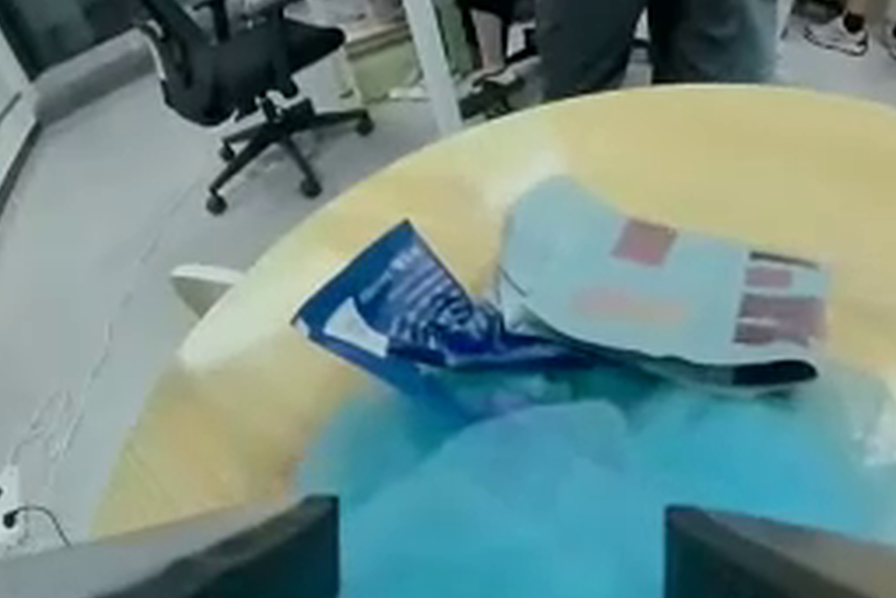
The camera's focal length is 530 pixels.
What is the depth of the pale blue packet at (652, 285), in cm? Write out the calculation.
Actual span ≈ 15.2 cm
Endpoints: (502, 241), (821, 336)
Apparent span = √((821 − 502)² + (336 − 241)²) = 333 px
Depth = focal length × actual span ÷ apparent span = 530 × 15.2 ÷ 333 = 24.2 cm
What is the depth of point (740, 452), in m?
0.18
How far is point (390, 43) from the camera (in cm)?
206.4
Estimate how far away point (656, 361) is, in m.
0.20
